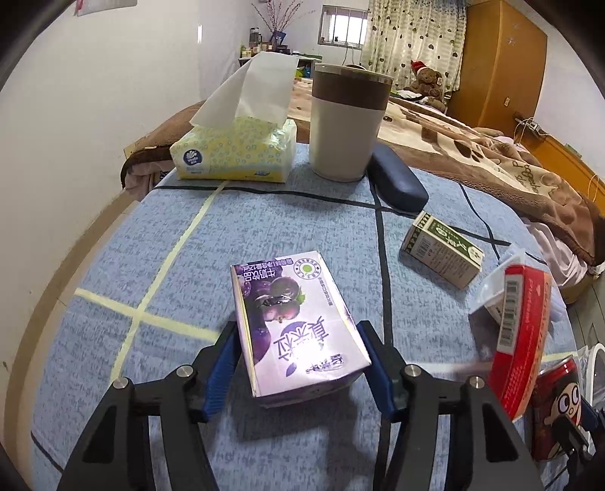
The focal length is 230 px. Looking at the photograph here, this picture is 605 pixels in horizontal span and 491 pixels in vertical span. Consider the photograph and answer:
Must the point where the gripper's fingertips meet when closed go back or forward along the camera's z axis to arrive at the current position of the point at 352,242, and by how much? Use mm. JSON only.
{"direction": "forward", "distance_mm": 60}

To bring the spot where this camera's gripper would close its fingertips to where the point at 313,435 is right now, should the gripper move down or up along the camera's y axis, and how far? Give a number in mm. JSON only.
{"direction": "down", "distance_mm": 56}

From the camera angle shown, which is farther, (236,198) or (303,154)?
(303,154)

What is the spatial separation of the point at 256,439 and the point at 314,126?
27.9cm

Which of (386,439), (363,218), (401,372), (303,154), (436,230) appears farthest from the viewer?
(303,154)

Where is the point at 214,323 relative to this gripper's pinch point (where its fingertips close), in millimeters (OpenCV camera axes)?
(-53, 2, 5)

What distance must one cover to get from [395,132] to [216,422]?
78.0cm

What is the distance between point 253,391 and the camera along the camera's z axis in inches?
3.11

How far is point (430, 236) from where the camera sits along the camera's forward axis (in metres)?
0.17

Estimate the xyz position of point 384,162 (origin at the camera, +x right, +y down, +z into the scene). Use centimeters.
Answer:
(10.4, -12.7, 25.4)

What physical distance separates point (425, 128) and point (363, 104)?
0.69 metres

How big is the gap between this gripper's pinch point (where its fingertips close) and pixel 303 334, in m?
0.04

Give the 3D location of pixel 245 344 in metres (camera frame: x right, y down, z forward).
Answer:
(-0.023, 0.033, 0.091)

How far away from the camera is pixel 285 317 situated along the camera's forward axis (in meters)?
0.10

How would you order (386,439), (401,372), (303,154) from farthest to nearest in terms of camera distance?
(303,154), (386,439), (401,372)

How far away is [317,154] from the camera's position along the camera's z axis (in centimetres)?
24.3

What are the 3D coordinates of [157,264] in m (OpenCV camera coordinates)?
(-0.113, 0.000, 0.160)

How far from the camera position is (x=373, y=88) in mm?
170

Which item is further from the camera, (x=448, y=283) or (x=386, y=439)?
(x=448, y=283)

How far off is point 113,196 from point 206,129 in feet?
3.74

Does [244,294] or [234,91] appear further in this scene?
[234,91]

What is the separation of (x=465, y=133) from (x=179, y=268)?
1.33 metres

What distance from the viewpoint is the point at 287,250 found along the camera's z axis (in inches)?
7.03

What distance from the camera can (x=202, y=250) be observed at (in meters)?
0.17

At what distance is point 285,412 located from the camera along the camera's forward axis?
10.6 cm

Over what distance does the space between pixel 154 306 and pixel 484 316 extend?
0.26 m

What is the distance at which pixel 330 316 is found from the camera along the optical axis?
10.0 centimetres
